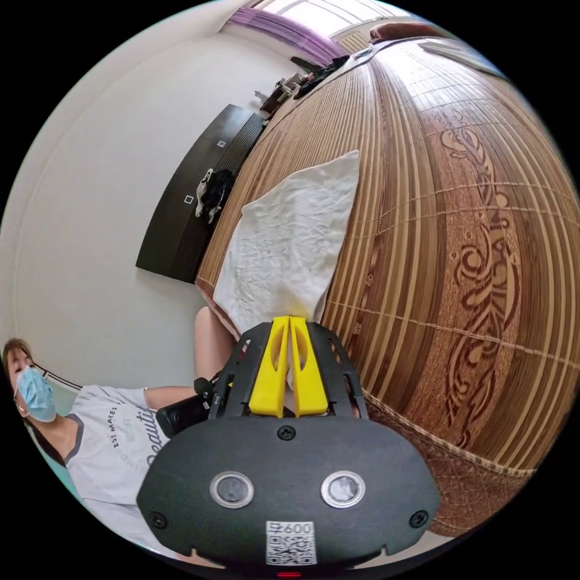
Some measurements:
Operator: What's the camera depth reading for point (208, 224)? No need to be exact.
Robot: 1329 mm.
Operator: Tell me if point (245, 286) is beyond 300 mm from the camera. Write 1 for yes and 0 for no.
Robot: 1
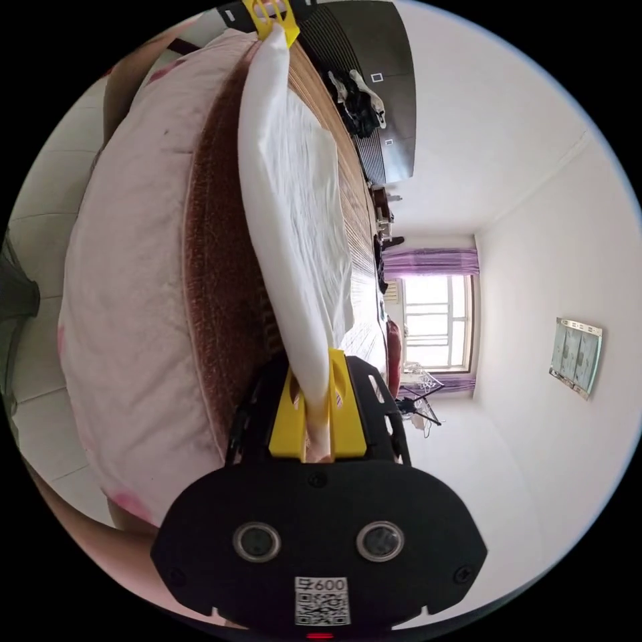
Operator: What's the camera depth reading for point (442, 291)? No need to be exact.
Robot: 3691 mm.
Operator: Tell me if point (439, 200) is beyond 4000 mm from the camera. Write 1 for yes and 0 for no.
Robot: 0
